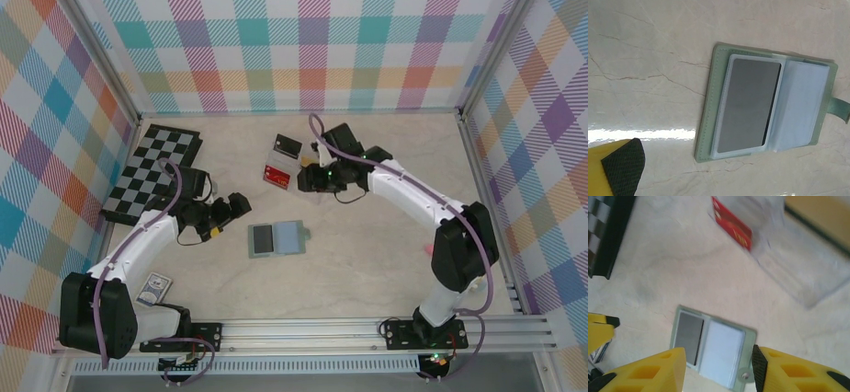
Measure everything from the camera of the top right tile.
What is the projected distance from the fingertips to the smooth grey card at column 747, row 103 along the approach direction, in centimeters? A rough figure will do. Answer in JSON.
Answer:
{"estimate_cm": 10}
